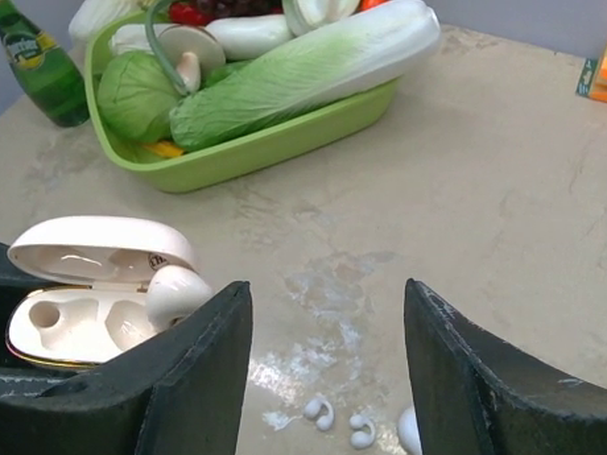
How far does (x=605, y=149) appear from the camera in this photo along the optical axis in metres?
0.560

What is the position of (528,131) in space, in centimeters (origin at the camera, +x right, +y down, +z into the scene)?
(26.2, -11.2, 58.8)

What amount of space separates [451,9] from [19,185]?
600 mm

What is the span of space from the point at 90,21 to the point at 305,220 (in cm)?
41.3

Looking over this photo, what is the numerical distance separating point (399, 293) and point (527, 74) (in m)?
0.342

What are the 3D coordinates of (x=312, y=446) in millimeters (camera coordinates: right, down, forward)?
(8, 188, 444)

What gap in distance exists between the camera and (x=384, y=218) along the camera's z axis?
0.554m

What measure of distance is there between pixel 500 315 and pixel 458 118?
253mm

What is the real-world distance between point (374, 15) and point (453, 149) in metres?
0.178

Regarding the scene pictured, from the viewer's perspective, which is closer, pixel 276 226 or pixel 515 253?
pixel 515 253

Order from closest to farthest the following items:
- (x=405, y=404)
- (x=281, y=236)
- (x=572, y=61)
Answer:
(x=405, y=404) → (x=281, y=236) → (x=572, y=61)

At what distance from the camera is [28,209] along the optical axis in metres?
0.630

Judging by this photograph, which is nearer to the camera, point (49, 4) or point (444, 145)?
point (444, 145)

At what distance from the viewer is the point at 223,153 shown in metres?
0.539

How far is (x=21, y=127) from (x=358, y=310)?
0.522 meters

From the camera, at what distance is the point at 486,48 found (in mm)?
669

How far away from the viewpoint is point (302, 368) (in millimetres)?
481

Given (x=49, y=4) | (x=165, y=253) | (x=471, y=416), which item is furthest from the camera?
(x=49, y=4)

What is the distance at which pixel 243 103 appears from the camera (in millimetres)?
539

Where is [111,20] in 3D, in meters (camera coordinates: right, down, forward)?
(-0.255, -0.276, 0.701)

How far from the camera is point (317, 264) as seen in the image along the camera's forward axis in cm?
53.5

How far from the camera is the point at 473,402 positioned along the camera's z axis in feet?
0.246

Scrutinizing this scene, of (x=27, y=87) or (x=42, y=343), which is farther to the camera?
(x=27, y=87)
